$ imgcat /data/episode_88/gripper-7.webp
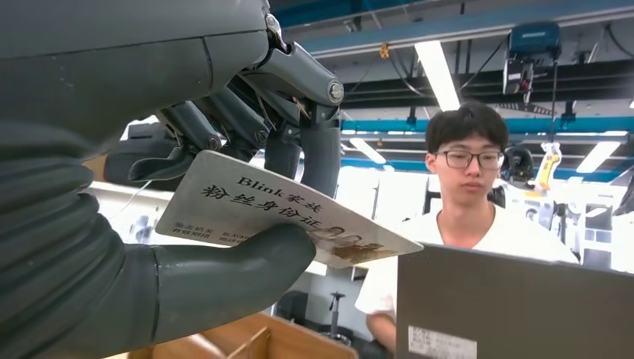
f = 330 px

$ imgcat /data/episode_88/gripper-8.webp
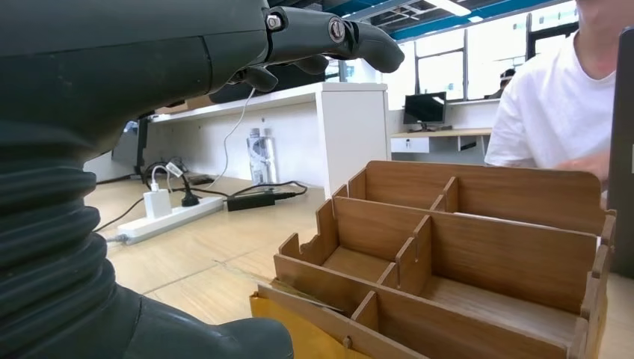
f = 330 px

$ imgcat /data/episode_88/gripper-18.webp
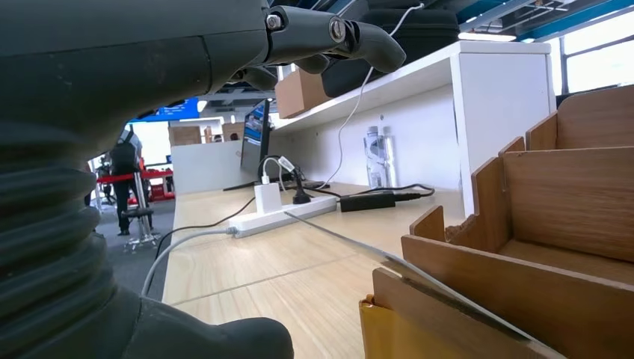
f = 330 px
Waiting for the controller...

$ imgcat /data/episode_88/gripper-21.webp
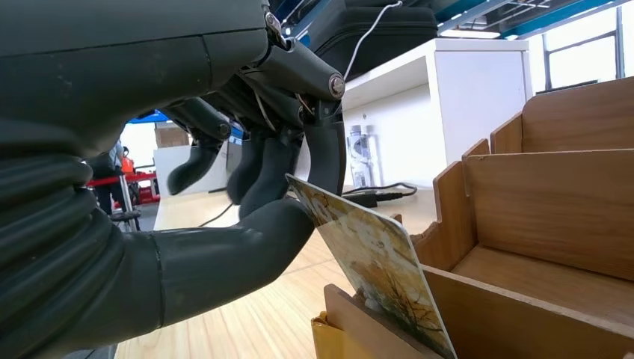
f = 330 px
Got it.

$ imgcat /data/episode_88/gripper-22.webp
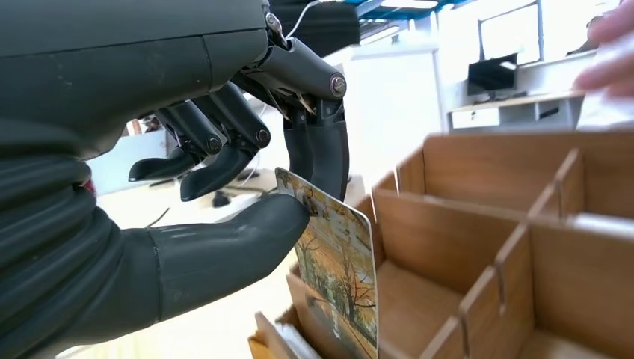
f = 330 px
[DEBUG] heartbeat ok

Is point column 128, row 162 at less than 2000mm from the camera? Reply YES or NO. YES
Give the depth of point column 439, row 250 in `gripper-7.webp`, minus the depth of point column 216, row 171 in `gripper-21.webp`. -1293mm
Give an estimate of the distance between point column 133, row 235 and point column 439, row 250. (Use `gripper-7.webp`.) 900mm
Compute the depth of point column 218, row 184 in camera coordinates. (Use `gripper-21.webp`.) 1602mm
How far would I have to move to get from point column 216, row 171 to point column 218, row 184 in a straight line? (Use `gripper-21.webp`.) 63mm
